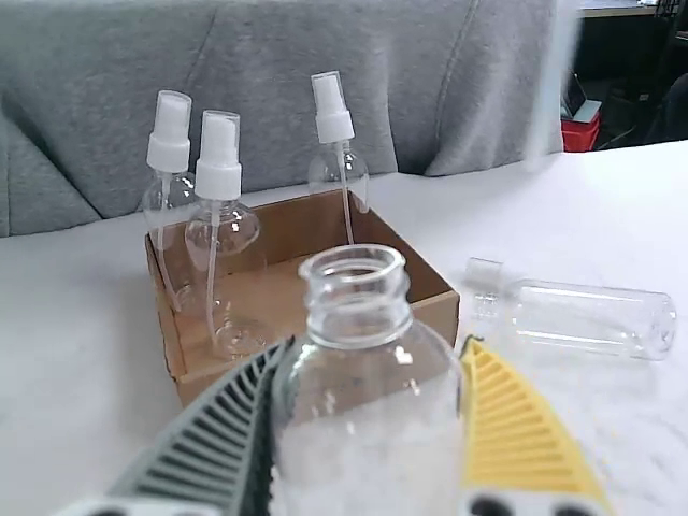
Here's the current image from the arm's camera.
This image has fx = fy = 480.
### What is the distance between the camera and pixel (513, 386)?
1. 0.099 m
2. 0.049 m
1

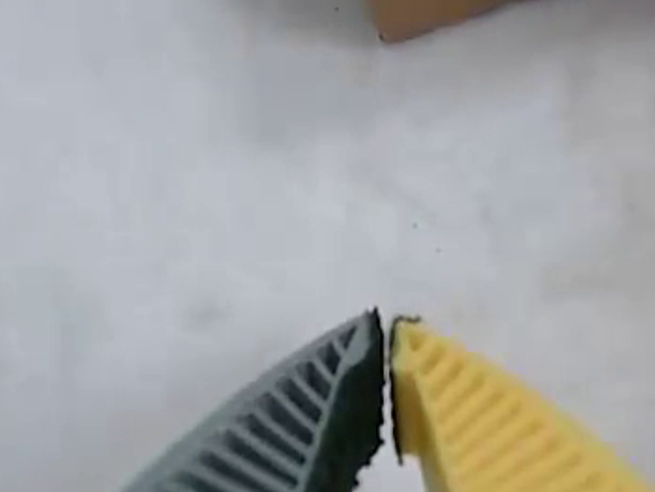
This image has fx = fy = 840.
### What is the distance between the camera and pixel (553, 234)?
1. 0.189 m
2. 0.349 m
1

